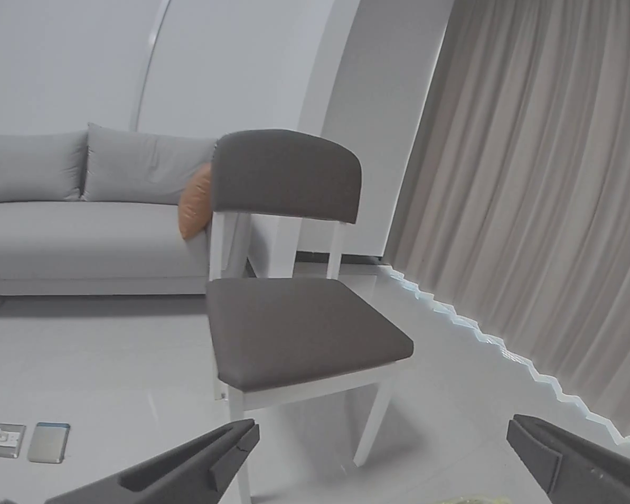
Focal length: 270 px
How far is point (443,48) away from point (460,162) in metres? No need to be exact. 1.2
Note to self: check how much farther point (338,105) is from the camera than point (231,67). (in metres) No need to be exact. 0.4
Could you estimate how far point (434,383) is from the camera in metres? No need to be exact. 1.0
